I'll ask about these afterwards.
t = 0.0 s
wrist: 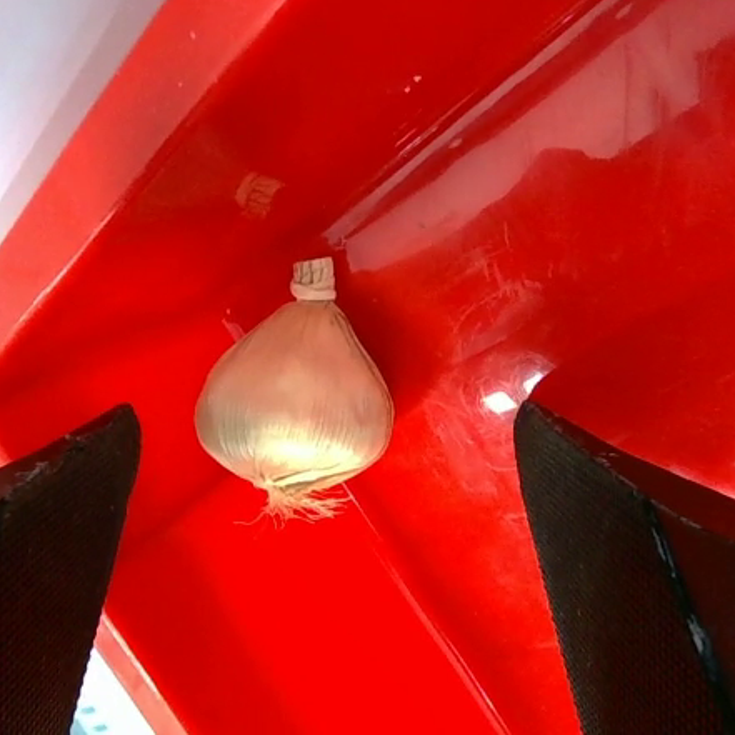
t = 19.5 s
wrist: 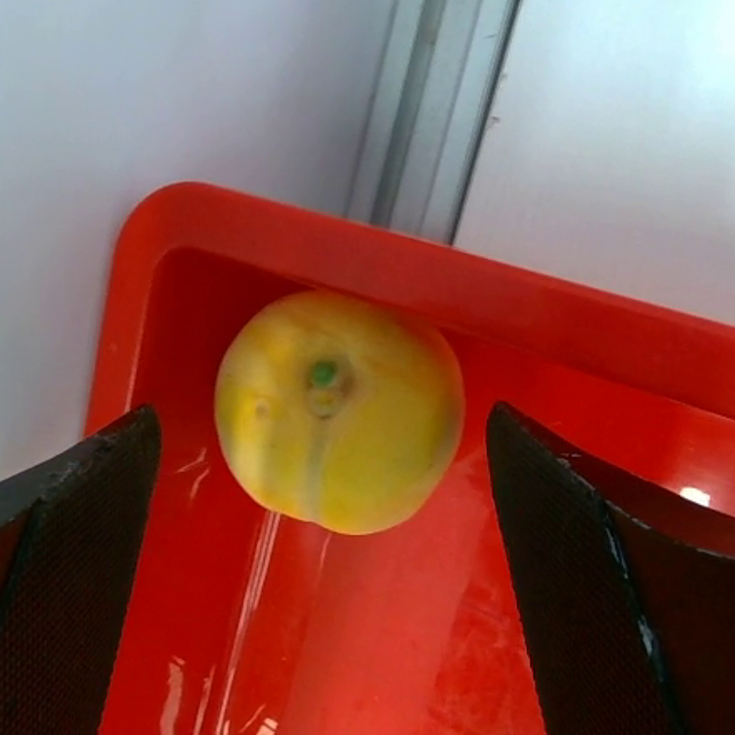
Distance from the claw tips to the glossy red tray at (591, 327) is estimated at 66 mm.
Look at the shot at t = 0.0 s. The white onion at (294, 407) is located 17 mm from the end effector's fingertips.
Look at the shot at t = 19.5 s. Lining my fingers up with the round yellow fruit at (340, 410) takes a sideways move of 4 mm to the right.
